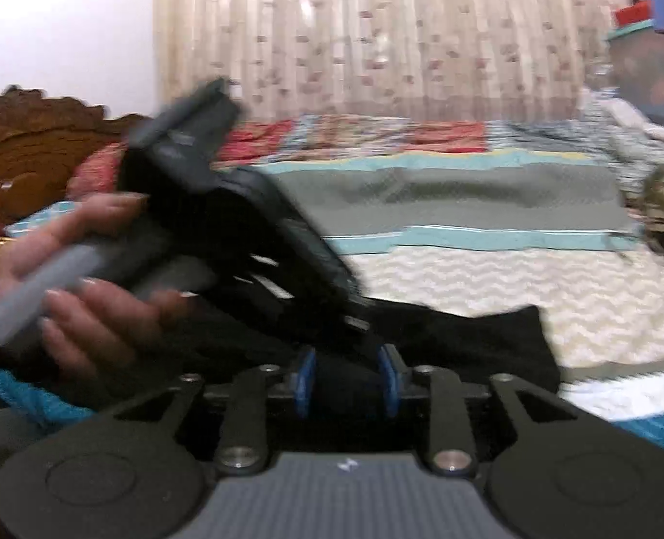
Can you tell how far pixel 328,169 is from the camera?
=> 73.8 cm.
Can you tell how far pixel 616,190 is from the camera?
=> 51.2 cm.
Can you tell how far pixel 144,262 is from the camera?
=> 14.7 cm.
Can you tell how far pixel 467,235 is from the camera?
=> 53.7 cm.
